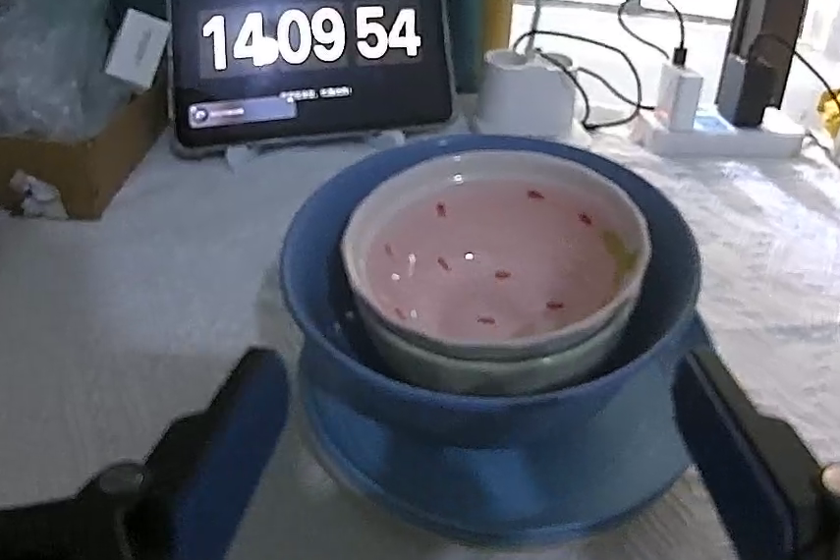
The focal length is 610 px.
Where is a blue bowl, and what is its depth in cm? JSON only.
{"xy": [345, 367], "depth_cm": 18.6}
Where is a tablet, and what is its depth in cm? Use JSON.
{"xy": [296, 39], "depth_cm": 48.2}
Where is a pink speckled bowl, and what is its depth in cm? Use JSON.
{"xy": [487, 252], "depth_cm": 28.8}
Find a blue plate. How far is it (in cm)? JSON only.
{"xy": [607, 466], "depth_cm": 24.2}
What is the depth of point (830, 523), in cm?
6.6
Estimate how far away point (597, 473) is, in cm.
23.9
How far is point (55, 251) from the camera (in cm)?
34.6
